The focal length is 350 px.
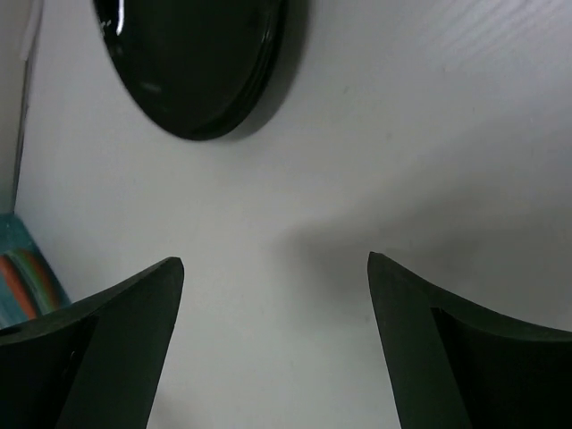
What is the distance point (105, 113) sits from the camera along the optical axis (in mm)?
294

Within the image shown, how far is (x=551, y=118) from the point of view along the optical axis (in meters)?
0.111

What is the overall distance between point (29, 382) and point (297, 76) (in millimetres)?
149

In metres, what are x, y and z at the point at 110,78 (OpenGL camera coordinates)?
(-0.136, 0.107, -0.269)

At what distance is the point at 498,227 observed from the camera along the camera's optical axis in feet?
0.435

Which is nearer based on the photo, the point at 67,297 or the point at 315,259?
the point at 315,259

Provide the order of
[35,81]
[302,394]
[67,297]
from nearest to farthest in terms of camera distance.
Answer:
[302,394] < [35,81] < [67,297]

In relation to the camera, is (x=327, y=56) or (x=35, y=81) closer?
(x=327, y=56)

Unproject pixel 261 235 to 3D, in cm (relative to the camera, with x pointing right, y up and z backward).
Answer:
(-1.6, -1.1, -22.1)

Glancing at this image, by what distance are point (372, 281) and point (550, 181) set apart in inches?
2.79

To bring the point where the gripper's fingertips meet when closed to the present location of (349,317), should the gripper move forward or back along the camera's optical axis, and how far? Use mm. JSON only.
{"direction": "forward", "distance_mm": 48}

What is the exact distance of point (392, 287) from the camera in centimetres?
11.4

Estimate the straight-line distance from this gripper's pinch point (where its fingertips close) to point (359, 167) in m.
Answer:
0.058

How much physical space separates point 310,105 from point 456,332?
123 millimetres

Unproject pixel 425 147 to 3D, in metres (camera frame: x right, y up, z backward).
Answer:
(0.055, 0.027, -0.139)

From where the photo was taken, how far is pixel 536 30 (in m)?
0.107

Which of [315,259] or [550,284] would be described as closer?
[550,284]

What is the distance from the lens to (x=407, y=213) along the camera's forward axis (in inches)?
6.05

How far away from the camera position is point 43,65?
0.340 metres

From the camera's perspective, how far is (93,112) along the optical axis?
30.6cm

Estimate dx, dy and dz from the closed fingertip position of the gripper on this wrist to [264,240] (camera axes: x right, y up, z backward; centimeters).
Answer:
(-0.9, 0.4, -7.2)

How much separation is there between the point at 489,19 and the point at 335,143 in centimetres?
7.3

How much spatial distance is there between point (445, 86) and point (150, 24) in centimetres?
17.2

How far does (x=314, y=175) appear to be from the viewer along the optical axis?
179 millimetres

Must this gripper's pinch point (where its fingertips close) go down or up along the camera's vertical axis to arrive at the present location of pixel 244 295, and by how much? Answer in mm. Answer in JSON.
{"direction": "down", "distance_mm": 37}

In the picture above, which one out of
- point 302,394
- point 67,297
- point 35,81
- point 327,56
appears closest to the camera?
point 327,56

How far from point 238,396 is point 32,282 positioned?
464 millimetres
